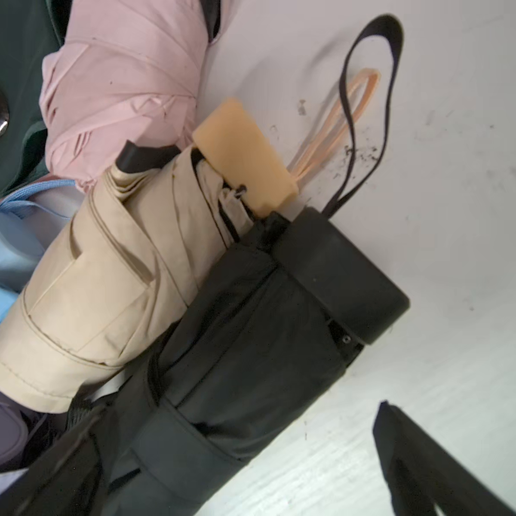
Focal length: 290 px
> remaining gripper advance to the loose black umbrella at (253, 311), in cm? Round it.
3 cm
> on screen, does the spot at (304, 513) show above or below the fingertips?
Below
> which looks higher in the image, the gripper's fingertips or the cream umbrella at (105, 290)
The cream umbrella at (105, 290)
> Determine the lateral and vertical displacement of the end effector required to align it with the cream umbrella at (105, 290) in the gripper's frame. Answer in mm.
60 mm to the left / 20 mm up
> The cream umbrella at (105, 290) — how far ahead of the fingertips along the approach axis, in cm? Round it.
4 cm
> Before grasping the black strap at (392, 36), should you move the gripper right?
Yes
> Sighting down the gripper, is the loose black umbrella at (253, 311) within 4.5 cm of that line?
Yes
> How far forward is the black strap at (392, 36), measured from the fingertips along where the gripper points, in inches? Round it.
4 in
